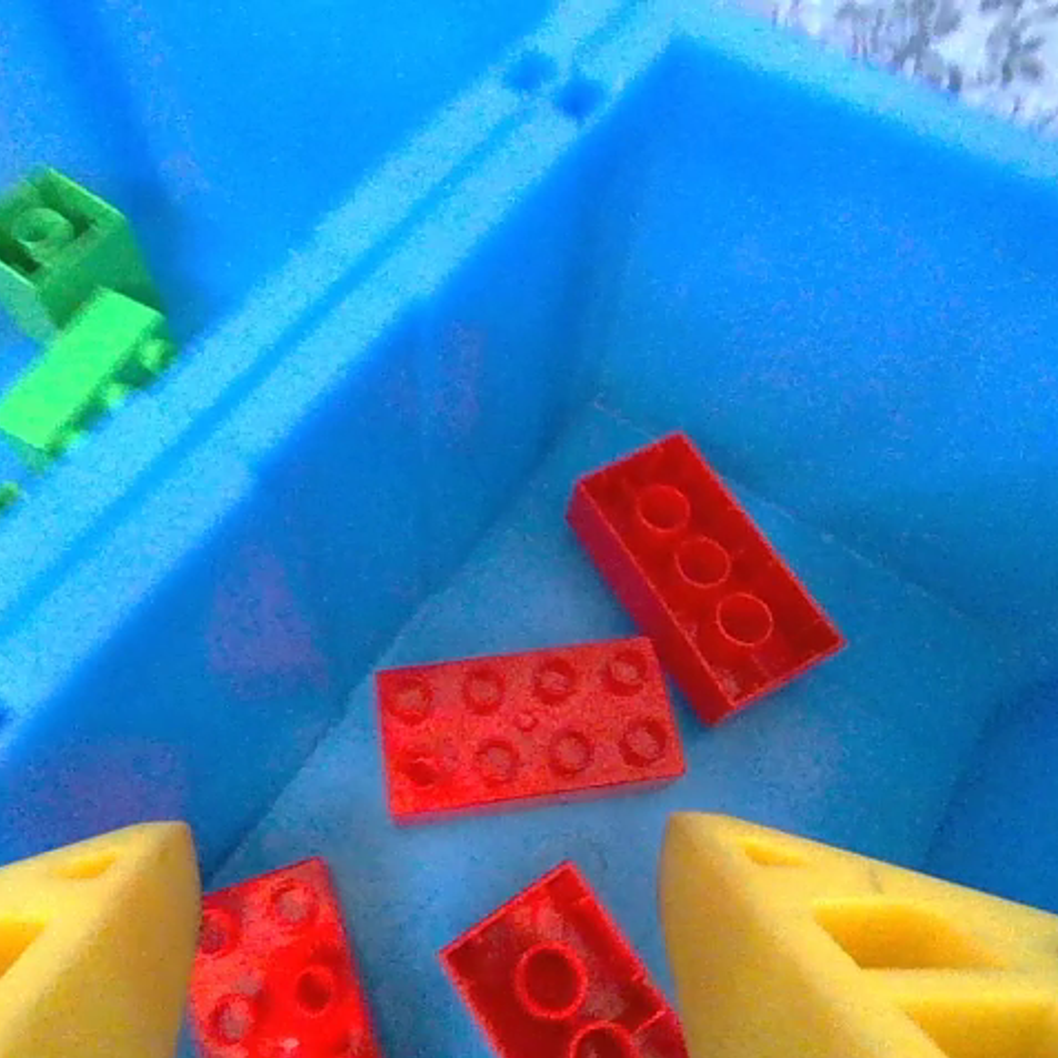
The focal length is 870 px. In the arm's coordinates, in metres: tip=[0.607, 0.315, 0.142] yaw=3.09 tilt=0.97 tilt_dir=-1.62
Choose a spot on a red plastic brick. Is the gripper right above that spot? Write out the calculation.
Red plastic brick: pixel (679, 553)
Where the gripper would land: (430, 946)
Error right in the image ≈ 0.060 m
Error up in the image ≈ 0.080 m
Image right, in the arm's axes = (cos(yaw), sin(yaw)) = (cos(3.09), sin(3.09)) = (-0.999, 0.052)
Image up, in the arm's axes = (-sin(yaw), cos(yaw)) = (-0.052, -0.999)
Move = error right × image right + error up × image up = 0.060 × (-0.999, 0.052) + 0.080 × (-0.052, -0.999) = (-0.064, -0.077) m
New position = tip + move = (0.607, 0.315) + (-0.064, -0.077) = (0.543, 0.238) m
Distance to move = √((-0.064)² + (-0.077)²) = 0.100 m
Lined up (within 0.02 m)? 0.100 ≥ 0.02, so no
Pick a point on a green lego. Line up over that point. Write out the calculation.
Green lego: pixel (114, 349)
Where the gripper would land: (430, 946)
Error right in the image ≈ -0.077 m
Error up in the image ≈ 0.135 m
Image right, in the arm's axes = (cos(yaw), sin(yaw)) = (cos(3.09), sin(3.09)) = (-0.999, 0.052)
Image up, in the arm's axes = (-sin(yaw), cos(yaw)) = (-0.052, -0.999)
Move = error right × image right + error up × image up = -0.077 × (-0.999, 0.052) + 0.135 × (-0.052, -0.999) = (0.070, -0.139) m
New position = tip + move = (0.607, 0.315) + (0.070, -0.139) = (0.677, 0.176) m
Distance to move = √(0.070² + (-0.139)²) = 0.156 m
Lined up before the move (within 0.02 m)? 0.156 ≥ 0.02, so no
